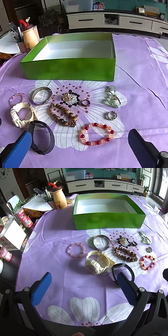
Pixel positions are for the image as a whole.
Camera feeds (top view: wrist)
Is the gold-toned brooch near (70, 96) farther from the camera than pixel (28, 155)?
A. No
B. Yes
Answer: B
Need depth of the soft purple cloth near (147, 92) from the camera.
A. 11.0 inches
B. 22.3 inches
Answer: A
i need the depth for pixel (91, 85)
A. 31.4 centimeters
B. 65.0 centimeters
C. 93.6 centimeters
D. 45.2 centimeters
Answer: A
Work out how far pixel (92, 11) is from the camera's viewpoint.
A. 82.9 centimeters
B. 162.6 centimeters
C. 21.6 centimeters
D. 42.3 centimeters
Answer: B
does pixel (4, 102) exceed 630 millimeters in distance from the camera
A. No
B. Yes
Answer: A
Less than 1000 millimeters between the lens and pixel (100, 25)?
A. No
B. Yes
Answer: A
